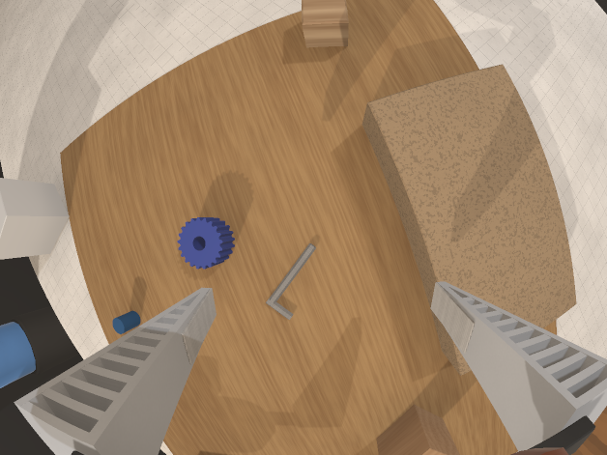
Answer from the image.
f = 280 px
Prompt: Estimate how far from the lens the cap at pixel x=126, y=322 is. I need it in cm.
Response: About 20.0 cm

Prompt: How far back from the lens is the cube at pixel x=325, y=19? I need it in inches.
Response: About 6.2 in

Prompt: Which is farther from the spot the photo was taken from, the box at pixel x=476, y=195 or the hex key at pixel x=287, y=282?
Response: The hex key

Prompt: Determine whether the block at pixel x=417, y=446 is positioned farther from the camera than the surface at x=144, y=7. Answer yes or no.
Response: No

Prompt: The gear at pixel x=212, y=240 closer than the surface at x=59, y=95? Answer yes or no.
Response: Yes

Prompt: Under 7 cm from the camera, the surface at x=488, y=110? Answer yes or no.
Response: No

